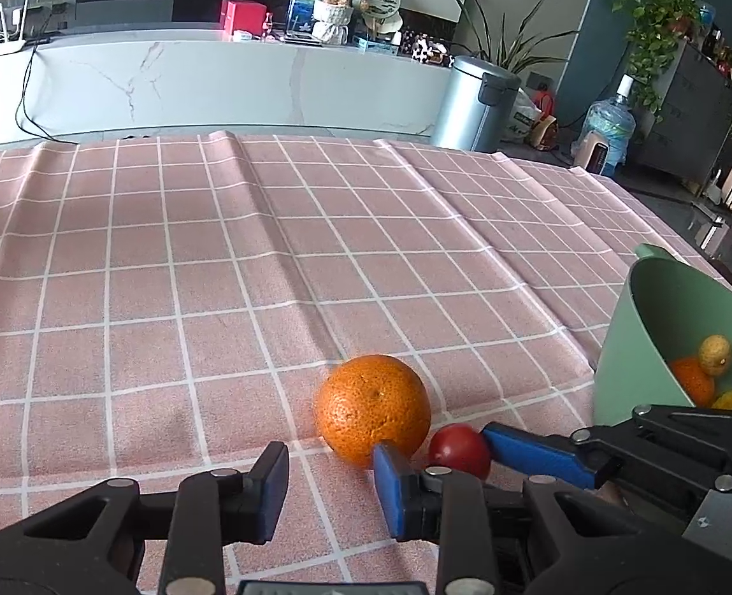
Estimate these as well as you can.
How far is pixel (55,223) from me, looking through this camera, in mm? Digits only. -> 266
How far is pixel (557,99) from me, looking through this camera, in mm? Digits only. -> 2314
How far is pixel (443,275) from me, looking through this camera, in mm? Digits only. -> 321
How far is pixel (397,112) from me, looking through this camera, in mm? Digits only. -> 1753
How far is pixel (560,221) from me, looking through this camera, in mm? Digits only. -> 463
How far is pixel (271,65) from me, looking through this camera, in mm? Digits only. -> 1435
